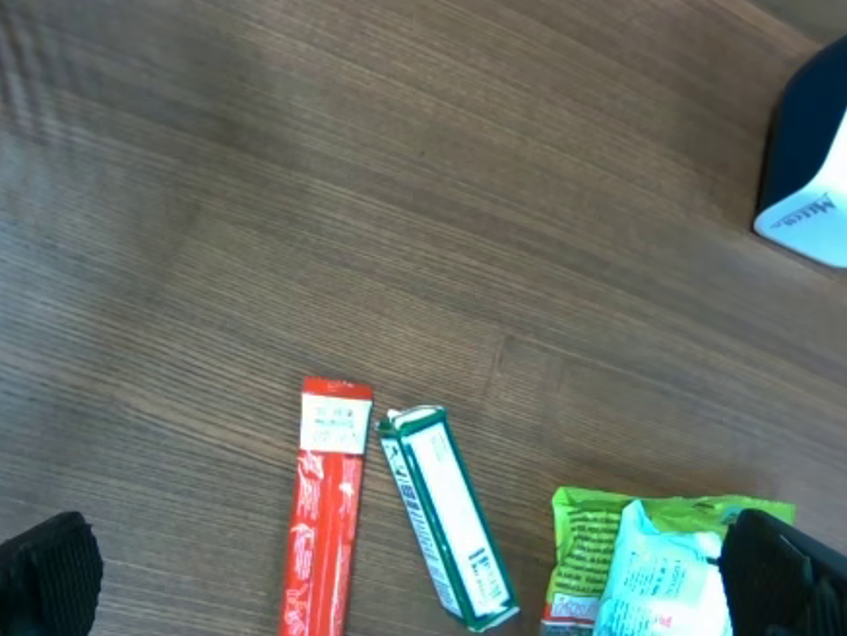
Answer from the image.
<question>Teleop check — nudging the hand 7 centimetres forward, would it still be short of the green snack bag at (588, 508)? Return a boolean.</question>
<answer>true</answer>
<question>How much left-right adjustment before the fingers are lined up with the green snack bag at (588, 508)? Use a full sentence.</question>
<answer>Lining my fingers up with the green snack bag at (588, 508) takes a sideways move of 8.5 centimetres right.</answer>
